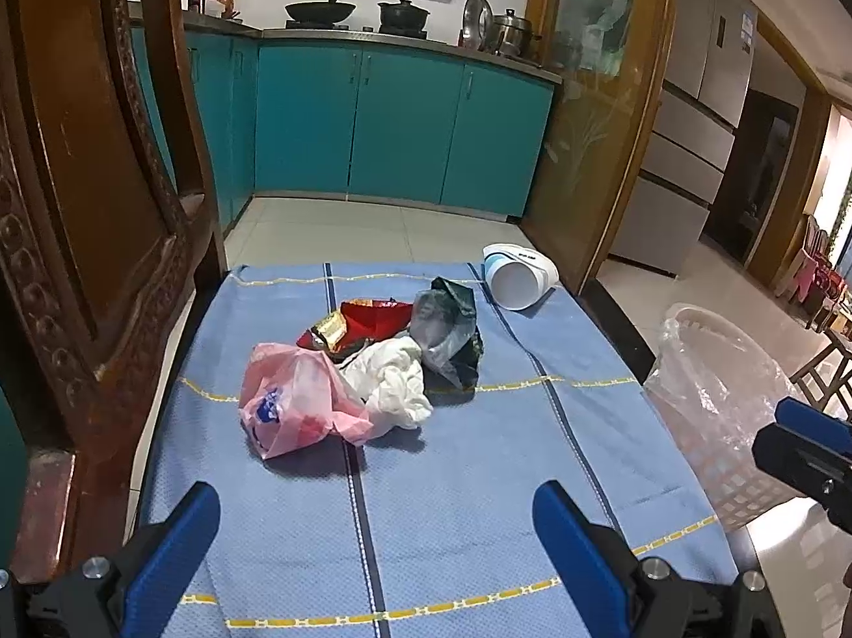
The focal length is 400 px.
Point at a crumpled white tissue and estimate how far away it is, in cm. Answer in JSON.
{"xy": [395, 380], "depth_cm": 23.8}
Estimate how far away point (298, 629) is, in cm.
16.3
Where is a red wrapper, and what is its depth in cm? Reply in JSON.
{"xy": [366, 323], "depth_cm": 27.9}
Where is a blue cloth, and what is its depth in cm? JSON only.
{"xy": [456, 476], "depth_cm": 23.9}
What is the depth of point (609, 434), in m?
0.27
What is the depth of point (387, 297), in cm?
37.1
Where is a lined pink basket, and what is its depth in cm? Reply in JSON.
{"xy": [717, 412], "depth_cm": 23.5}
